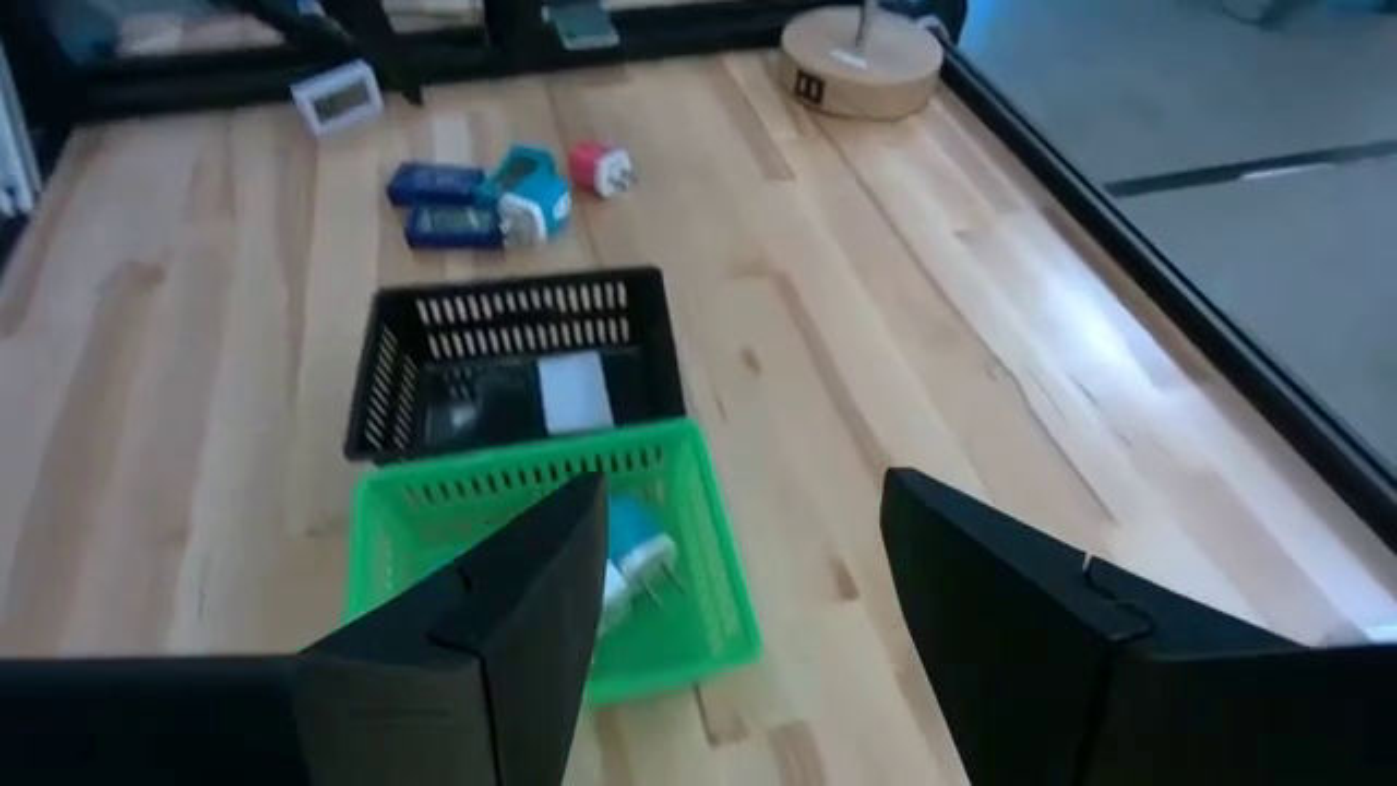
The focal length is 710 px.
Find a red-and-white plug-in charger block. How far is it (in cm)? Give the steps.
Location: (599, 164)
Endpoints: (570, 170), (631, 170)
Size in pixels = 631 - 570 = 61 px
Physical size ~ 4.4 cm
Distance from the camera = focal length * physical size / size in pixels = 710 * 4.4 / 61 = 51.2 cm
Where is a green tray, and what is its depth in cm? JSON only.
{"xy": [433, 503], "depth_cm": 32.2}
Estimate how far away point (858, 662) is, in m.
0.317
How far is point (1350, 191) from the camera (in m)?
2.005
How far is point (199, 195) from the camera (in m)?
0.513
